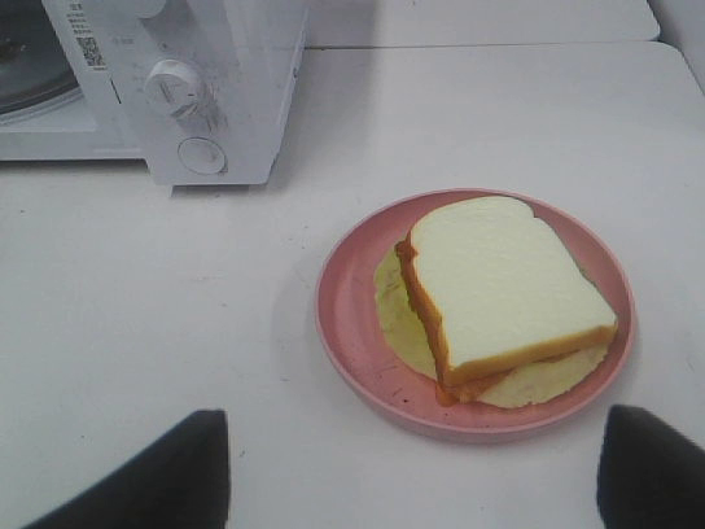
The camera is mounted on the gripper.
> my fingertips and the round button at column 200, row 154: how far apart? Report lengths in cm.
I'd put it at 43.9cm.
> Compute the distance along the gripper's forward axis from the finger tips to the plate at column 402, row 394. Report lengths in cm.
25.8cm or so.
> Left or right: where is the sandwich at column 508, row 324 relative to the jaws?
Right for the sandwich at column 508, row 324.
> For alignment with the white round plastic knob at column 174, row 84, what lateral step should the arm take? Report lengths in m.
From here, 0.155m left.
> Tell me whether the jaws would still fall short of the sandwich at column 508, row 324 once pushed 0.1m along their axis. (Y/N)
Y.
